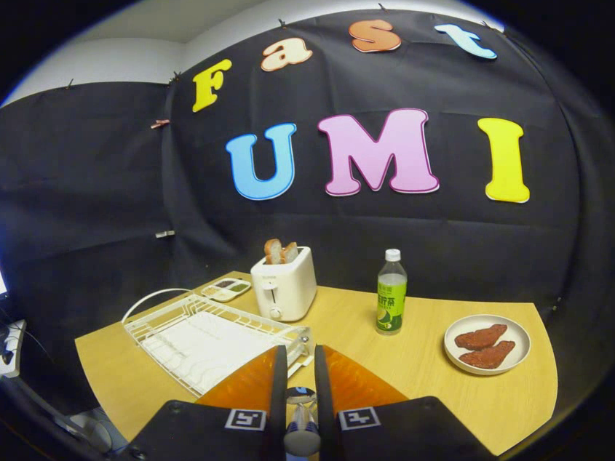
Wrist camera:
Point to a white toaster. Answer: (284, 284)
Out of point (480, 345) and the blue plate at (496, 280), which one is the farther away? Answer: I don't see any blue plate in this image.
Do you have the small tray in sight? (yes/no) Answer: Yes.
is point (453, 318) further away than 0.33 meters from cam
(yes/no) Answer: Yes.
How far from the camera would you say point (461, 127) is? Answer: Around 0.534 meters.
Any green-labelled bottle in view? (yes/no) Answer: Yes.
